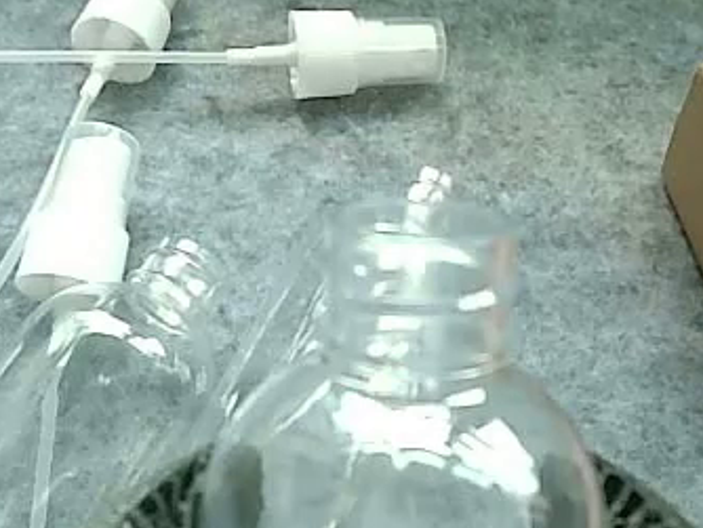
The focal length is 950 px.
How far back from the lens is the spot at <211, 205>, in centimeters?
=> 24
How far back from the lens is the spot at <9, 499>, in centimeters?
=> 20
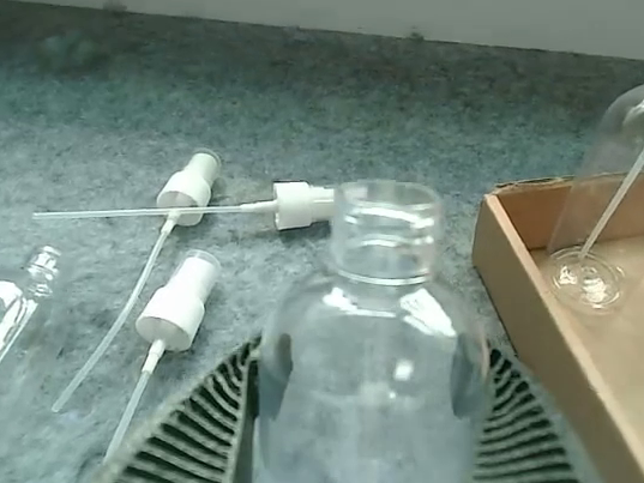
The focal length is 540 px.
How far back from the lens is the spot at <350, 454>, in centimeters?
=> 10
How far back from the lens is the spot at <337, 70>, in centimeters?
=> 39
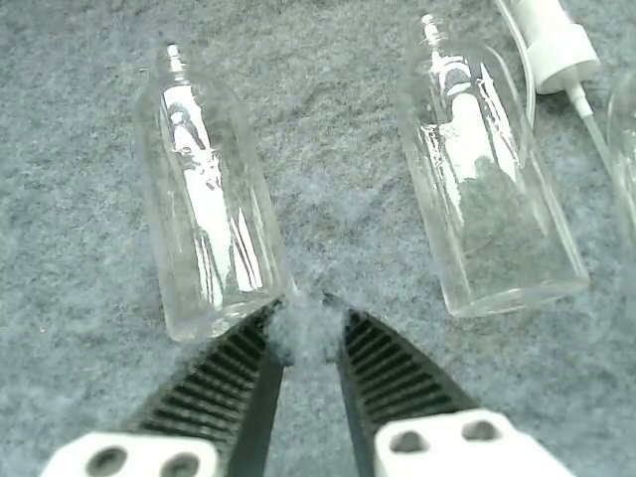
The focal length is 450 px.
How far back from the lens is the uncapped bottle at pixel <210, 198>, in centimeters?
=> 15
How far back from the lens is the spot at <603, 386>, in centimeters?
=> 15
